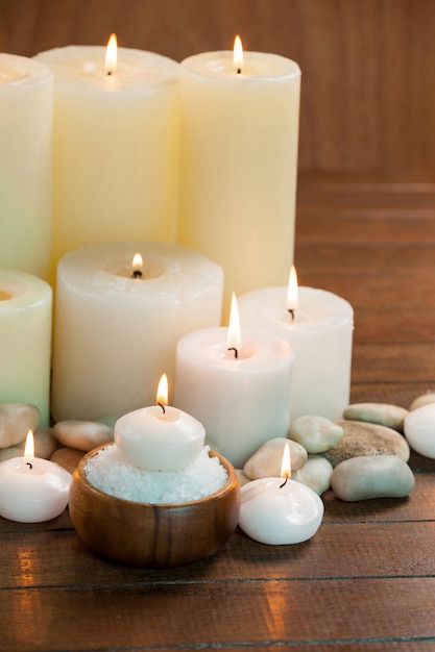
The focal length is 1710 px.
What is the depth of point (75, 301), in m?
0.981
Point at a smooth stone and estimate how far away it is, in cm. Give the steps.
Location: (367, 442)
Opposite edges: (321, 453), (406, 441)
Apparent size = sqrt((406 - 321)**2 + (453 - 441)**2) = 86 px
Actual size ~ 4.8 cm
Distance from the camera = focal length * actual size / apparent size = 1710 * 4.8 / 86 = 95.4 cm
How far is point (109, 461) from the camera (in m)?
0.866
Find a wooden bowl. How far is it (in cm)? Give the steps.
Location: (152, 523)
Opposite edges: (71, 519), (236, 525)
Apparent size = sqrt((236 - 71)**2 + (525 - 519)**2) = 165 px
Actual size ~ 8.1 cm
Distance from the camera = focal length * actual size / apparent size = 1710 * 8.1 / 165 = 83.9 cm
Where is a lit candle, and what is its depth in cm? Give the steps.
Location: (239, 163)
Opposite edges: (239, 44), (243, 292)
Apparent size = sqrt((243 - 239)**2 + (292 - 44)**2) = 248 px
Actual size ~ 15.4 cm
Distance from the camera = focal length * actual size / apparent size = 1710 * 15.4 / 248 = 106.2 cm
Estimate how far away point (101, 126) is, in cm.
103.3
